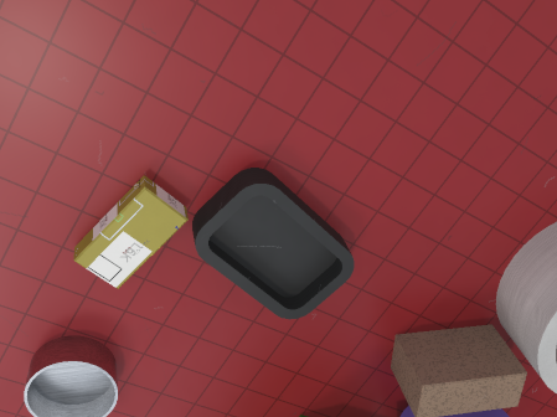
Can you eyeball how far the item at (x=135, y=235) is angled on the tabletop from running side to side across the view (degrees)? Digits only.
44

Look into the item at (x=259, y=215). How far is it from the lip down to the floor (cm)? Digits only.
1

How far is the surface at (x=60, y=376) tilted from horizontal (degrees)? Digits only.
0

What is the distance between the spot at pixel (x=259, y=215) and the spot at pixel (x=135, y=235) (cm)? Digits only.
6

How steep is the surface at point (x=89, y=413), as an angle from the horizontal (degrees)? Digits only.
88

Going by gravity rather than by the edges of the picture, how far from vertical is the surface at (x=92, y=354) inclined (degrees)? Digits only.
2

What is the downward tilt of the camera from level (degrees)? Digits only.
59

